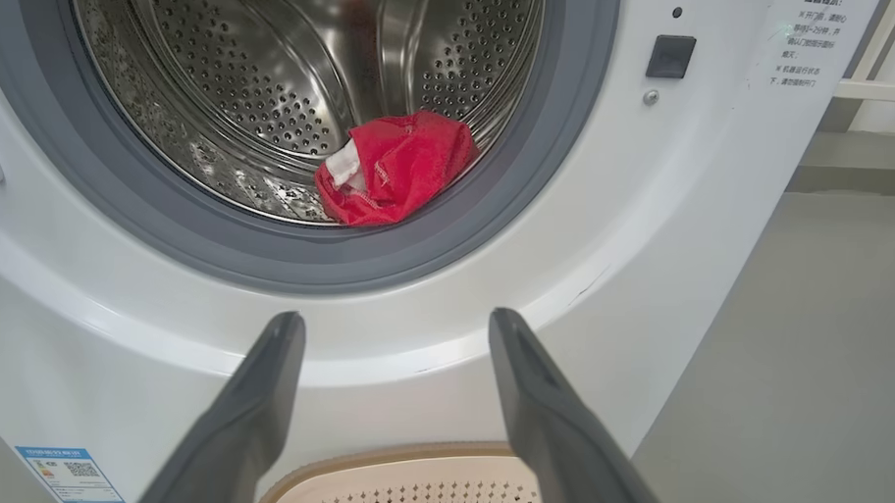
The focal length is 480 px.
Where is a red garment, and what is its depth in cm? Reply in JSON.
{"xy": [396, 166], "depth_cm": 37.9}
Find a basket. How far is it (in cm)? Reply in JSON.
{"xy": [396, 492], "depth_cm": 44.8}
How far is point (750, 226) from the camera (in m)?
0.311
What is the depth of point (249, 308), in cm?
35.9
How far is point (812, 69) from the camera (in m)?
0.252
